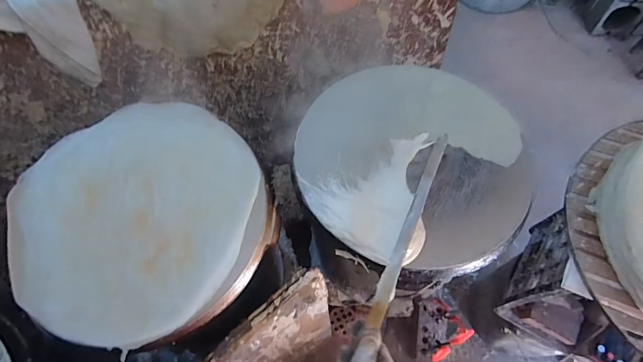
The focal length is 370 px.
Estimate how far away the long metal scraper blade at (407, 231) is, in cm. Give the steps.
Opposite edges: (439, 137), (372, 327)
Actual span ≈ 29.1 cm
Span in the image = √((439 − 372)² + (327 − 137)²) = 201 px
Distance from the camera = focal length × actual span ÷ span in the image = 370 × 29.1 ÷ 201 = 53.6 cm
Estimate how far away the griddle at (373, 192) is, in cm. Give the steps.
Opposite edges: (292, 163), (531, 163)
Actual span ≈ 38.9 cm
Span in the image = 531 − 292 = 239 px
Distance from the camera = focal length × actual span ÷ span in the image = 370 × 38.9 ÷ 239 = 60.2 cm
